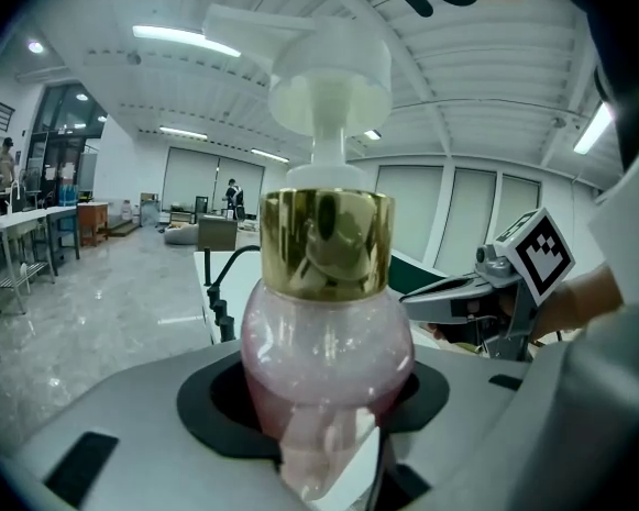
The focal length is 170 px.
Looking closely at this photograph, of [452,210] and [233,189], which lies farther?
[233,189]

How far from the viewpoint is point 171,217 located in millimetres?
3901

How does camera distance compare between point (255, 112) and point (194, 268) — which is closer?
point (194, 268)

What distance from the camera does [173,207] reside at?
151.81 inches

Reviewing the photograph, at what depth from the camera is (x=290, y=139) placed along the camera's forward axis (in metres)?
3.669

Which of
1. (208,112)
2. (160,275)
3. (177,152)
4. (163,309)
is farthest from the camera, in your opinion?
(177,152)

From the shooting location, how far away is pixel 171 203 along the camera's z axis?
3803 mm

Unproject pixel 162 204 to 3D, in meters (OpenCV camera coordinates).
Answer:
(-4.685, -1.499, 3.640)

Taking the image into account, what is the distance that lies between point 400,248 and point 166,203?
653.7 centimetres

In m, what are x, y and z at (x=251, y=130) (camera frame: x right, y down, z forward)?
(-1.643, -3.082, 3.266)

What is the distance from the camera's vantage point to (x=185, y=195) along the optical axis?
13.037 feet

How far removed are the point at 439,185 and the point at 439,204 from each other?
474mm

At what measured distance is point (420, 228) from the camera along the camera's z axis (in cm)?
315.0

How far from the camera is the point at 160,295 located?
1.231 m

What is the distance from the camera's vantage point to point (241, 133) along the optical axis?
10.934ft

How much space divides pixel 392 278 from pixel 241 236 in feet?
10.237

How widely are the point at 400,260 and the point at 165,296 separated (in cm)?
332.5

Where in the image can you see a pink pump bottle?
(327,343)
